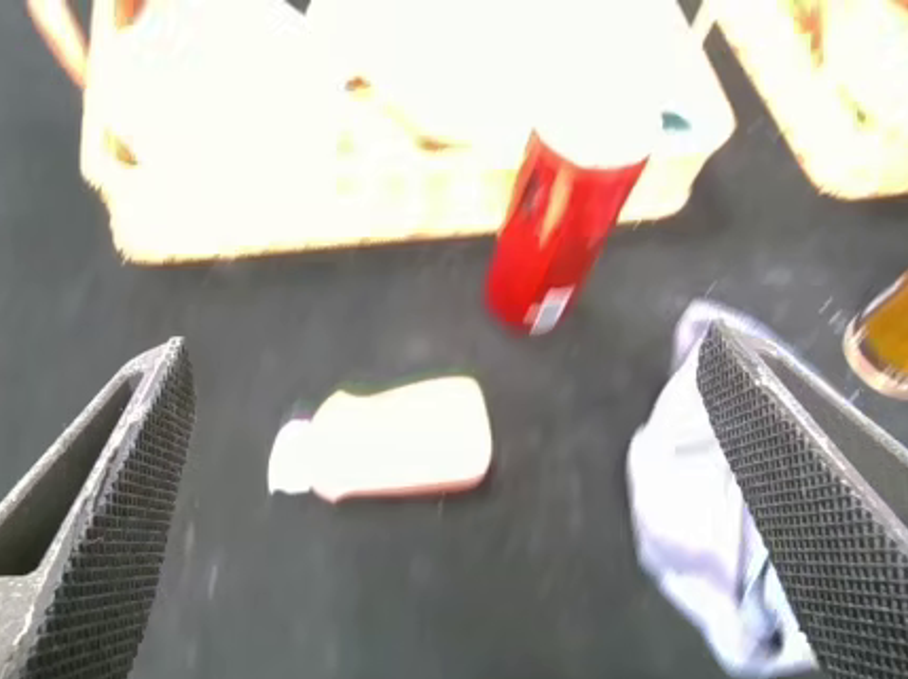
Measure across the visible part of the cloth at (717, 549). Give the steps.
True size: about 21.6 cm
Edges: (685, 311), (735, 678)
Size in pixels = sqrt((735 - 685)^2 + (678 - 311)^2) = 370 px
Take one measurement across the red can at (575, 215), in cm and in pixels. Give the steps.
True size: about 5.2 cm
Edges: (515, 185), (608, 232)
Size in pixels = sqrt((608 - 515)^2 + (232 - 185)^2) = 104 px
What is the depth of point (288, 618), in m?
0.343
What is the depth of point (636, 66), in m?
0.449
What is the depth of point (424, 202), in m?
0.432
